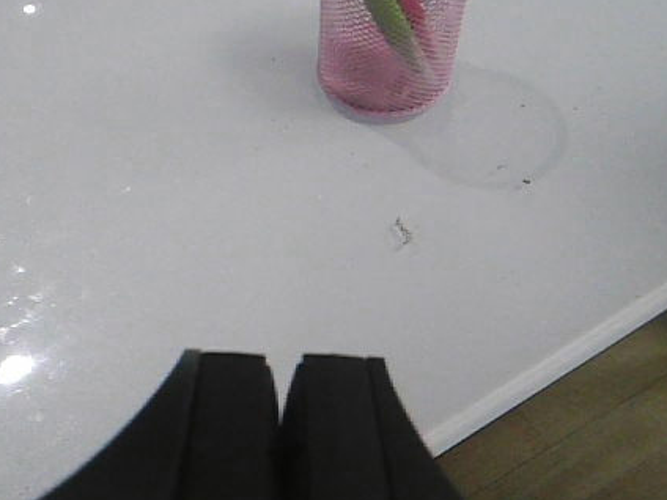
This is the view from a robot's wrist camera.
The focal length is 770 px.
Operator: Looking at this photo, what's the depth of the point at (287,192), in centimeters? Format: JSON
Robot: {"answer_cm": 42}
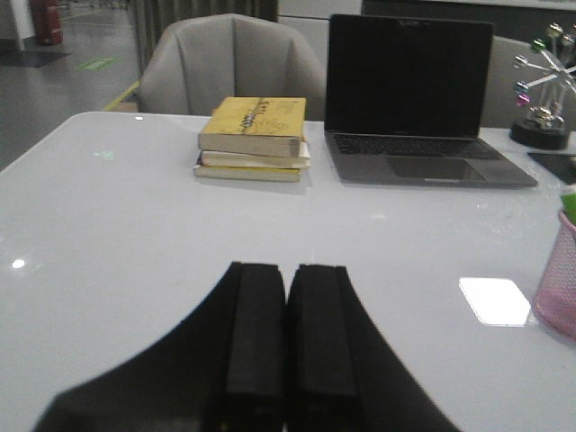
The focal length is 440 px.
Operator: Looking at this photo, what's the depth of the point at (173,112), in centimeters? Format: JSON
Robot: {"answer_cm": 107}
